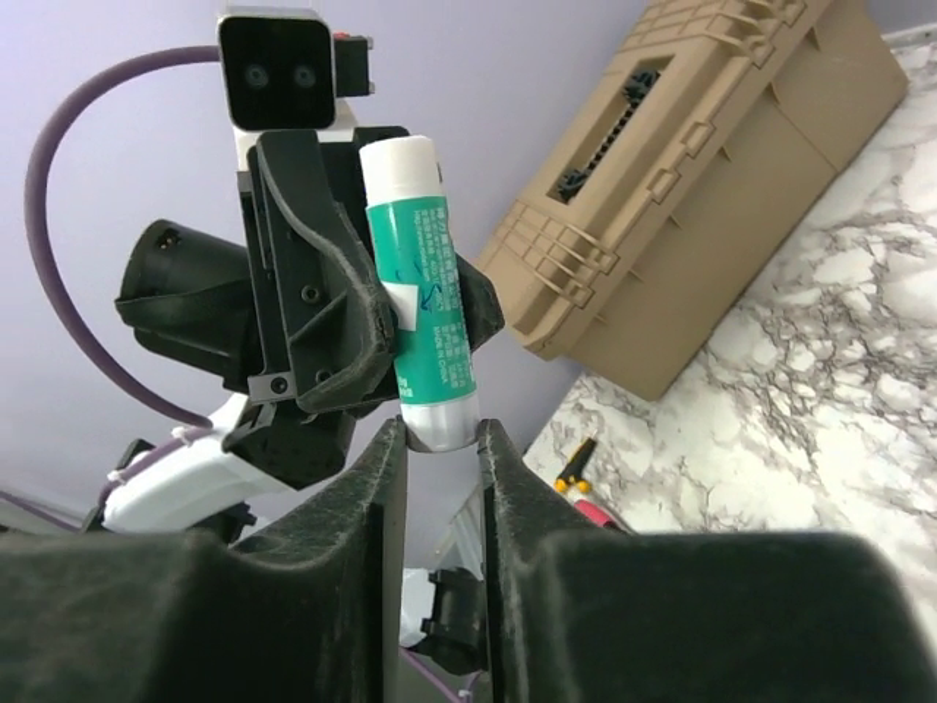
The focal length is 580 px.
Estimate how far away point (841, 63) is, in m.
0.53
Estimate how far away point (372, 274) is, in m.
0.14
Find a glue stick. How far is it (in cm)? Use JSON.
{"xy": [407, 211], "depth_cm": 12.9}
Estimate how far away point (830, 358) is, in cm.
49.8
